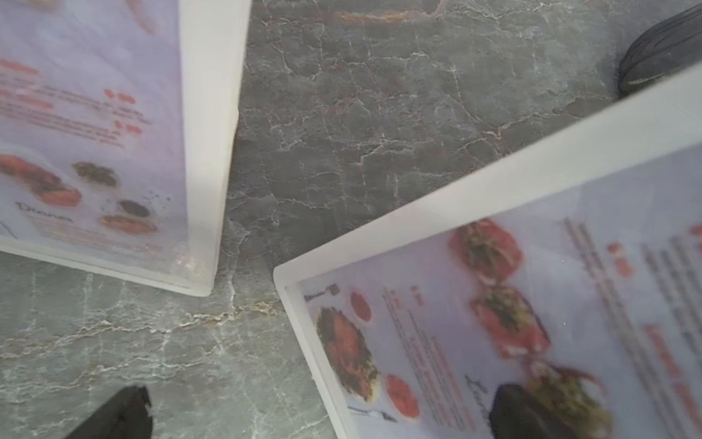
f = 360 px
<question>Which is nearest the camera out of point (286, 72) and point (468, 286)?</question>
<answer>point (468, 286)</answer>
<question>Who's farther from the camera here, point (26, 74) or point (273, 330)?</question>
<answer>point (273, 330)</answer>
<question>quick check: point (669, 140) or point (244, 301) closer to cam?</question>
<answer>point (669, 140)</answer>
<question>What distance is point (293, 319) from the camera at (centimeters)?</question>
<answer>19.3 centimeters</answer>
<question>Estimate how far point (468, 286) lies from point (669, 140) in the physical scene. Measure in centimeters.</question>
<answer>5.3 centimeters</answer>
